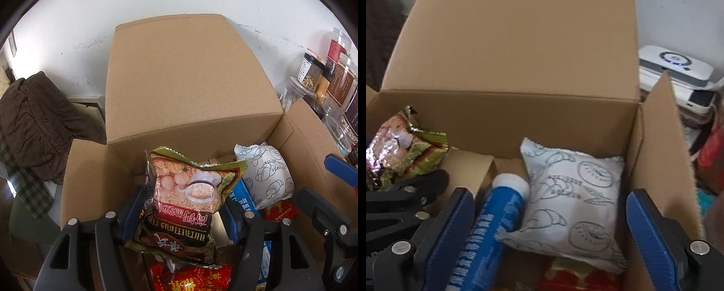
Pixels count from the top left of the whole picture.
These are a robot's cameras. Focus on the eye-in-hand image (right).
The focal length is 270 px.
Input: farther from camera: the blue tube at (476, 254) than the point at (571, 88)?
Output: no
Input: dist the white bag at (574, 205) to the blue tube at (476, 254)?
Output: 7 centimeters
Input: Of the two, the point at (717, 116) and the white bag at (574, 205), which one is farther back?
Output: the point at (717, 116)
